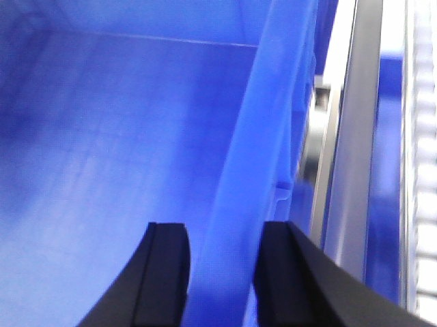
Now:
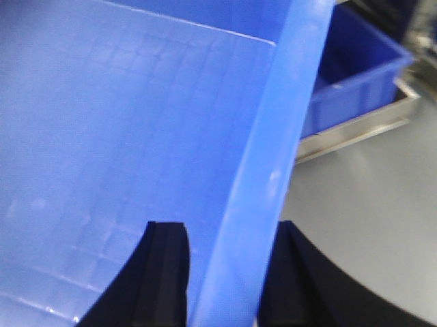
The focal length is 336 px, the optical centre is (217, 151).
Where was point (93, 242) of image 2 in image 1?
[115, 204]
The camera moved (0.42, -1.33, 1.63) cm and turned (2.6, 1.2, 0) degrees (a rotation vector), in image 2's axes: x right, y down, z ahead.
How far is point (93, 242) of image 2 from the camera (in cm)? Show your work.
In image 1: (115, 204)
Lens distortion: small
With the camera's turn undone = (115, 204) rotated by (-2.6, -1.2, 0) degrees = (106, 220)
Shift in y = 220 - 242 = -22 px
Pixels from centre = 220 - 151 = 69 px
Depth = (focal length * move down - pixels from centre * move ahead) / shift = (336 * (-1.33) - 69 * 1.63) / (-22) = (-446.88 - 112.47) / (-22) = -559.35 / (-22) = 25.4 cm
